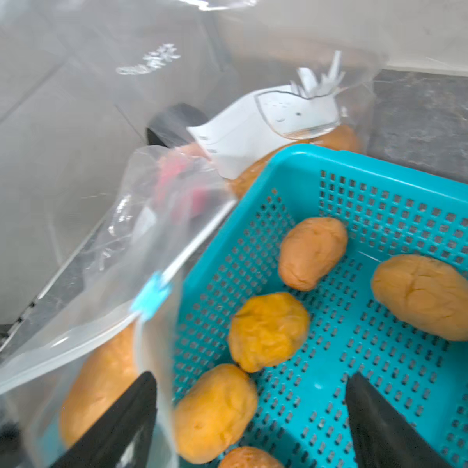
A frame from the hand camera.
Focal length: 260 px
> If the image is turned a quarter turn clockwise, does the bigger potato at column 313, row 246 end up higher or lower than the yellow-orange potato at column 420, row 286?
Higher.
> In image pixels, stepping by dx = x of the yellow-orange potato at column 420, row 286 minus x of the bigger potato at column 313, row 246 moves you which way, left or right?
Right.
